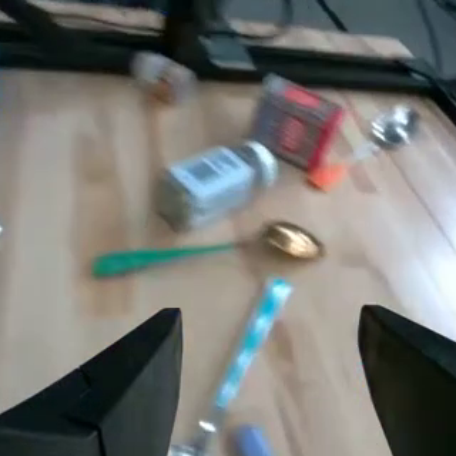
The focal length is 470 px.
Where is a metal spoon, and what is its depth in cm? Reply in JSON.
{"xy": [282, 234], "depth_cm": 39.8}
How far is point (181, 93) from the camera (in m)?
0.52
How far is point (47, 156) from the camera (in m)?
0.43
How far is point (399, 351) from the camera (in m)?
0.09
